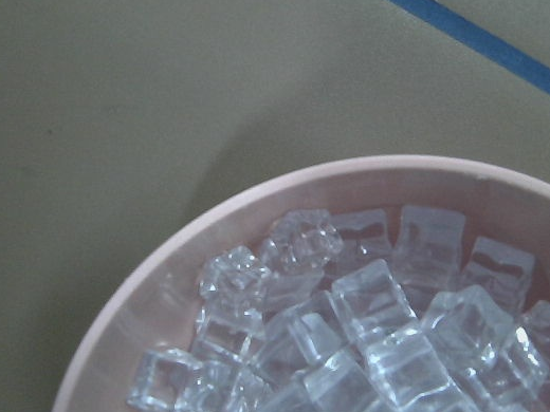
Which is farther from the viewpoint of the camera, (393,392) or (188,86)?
(188,86)

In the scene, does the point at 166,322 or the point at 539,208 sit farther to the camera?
the point at 166,322

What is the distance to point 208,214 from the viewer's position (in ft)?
0.429

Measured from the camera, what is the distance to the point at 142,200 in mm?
231

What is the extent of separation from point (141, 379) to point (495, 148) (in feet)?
0.589

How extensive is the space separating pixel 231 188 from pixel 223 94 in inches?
1.70

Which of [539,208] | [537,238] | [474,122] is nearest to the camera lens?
[539,208]

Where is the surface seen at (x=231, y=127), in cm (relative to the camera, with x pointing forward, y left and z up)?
(22.7, 2.0, 3.6)

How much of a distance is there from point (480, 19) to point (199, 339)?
0.606 feet

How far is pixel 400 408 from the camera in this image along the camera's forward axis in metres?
0.170

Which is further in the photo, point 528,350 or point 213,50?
point 213,50

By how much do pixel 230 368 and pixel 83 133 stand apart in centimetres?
12.9

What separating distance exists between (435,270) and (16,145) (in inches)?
7.66

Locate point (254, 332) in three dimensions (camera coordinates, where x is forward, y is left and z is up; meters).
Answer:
(0.184, 0.008, -0.048)

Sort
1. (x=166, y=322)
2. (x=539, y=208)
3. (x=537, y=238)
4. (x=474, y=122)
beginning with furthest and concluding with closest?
(x=474, y=122)
(x=166, y=322)
(x=537, y=238)
(x=539, y=208)

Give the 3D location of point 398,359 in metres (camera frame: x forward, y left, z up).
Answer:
(0.170, -0.044, -0.054)

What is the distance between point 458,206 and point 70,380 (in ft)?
0.430

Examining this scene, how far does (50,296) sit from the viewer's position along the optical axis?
0.236 metres

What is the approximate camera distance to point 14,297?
0.777 feet

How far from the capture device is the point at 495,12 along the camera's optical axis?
0.218 metres

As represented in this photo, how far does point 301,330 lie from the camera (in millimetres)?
181

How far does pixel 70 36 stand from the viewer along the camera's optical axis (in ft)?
0.752

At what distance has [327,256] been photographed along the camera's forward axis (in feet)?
0.591
